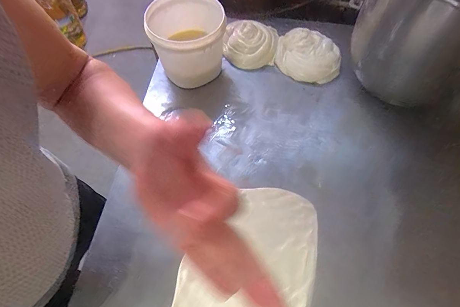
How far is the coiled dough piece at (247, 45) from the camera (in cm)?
79.7
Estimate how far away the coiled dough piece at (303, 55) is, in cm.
79.1
